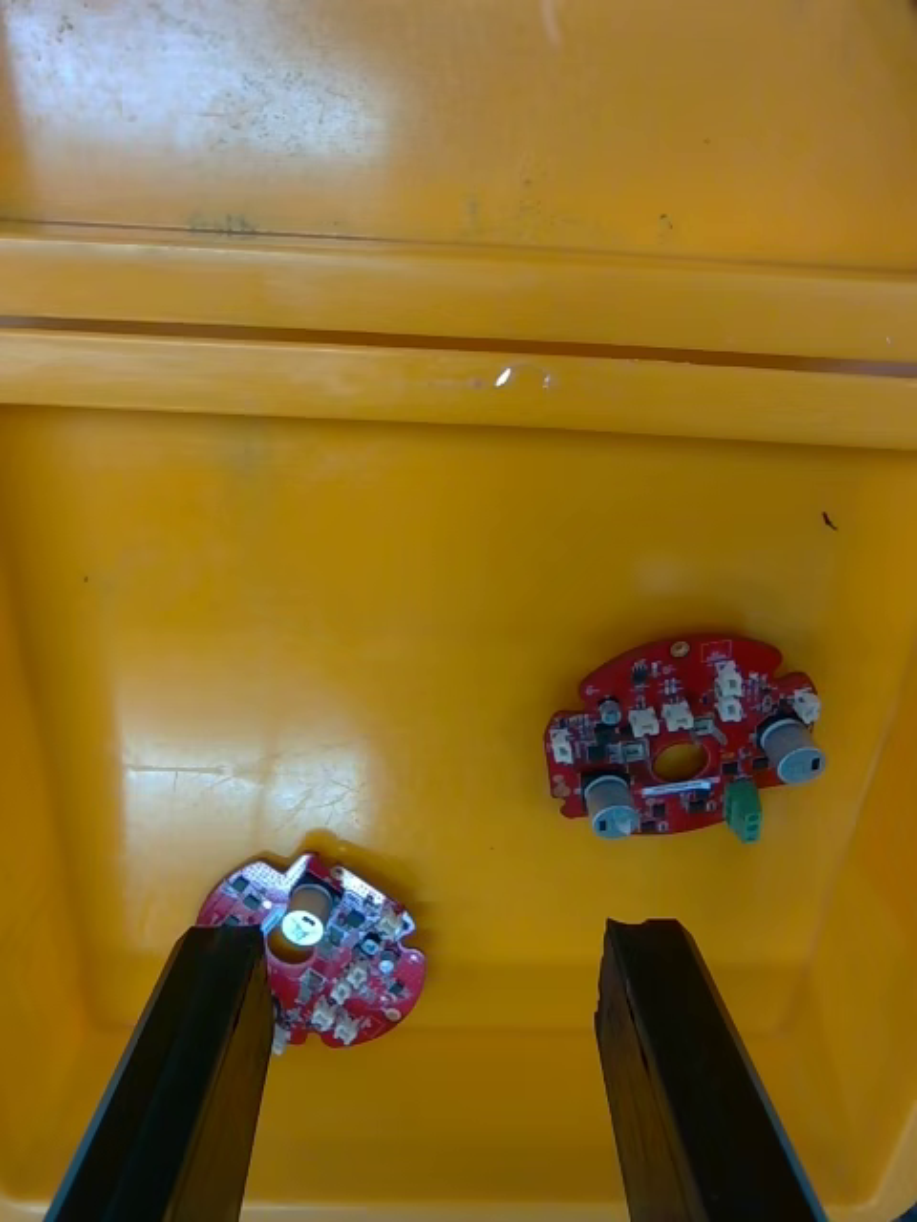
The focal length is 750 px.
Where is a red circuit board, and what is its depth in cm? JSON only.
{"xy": [688, 684], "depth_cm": 24.2}
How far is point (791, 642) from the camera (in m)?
0.252
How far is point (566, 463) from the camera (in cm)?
22.7
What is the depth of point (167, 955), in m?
0.306
